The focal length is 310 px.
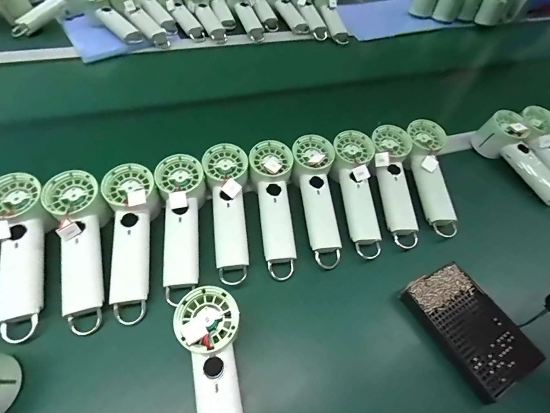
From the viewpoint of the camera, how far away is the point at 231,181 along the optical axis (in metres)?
0.425

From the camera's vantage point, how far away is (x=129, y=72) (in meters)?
0.764

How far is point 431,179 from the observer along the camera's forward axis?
49.2 centimetres

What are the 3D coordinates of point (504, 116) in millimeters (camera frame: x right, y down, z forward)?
(386, -151, 527)

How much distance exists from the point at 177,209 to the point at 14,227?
7.41 inches

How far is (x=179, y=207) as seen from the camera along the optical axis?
407 mm

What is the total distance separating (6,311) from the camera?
338 millimetres

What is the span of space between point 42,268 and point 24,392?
5.18 inches

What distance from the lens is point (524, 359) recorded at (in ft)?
1.160

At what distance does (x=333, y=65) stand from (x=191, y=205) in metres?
0.641

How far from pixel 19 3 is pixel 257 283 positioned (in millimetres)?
836

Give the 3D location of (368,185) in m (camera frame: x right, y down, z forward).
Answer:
(0.140, -0.032, 0.469)

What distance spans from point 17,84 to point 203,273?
71.0cm

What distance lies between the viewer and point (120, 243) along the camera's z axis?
383mm

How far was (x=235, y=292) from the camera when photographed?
394mm

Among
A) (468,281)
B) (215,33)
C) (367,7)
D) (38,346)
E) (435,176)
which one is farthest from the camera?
(367,7)

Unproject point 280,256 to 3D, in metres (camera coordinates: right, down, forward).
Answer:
(0.008, 0.066, 0.411)

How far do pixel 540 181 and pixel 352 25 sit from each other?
782 millimetres

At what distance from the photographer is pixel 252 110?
29.37 inches

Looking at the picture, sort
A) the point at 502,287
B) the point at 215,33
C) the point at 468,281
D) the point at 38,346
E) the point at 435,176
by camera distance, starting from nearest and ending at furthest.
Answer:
the point at 38,346 → the point at 468,281 → the point at 435,176 → the point at 502,287 → the point at 215,33

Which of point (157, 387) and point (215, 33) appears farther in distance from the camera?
point (215, 33)

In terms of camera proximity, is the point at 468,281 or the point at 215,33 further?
the point at 215,33

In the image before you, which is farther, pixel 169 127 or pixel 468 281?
pixel 169 127
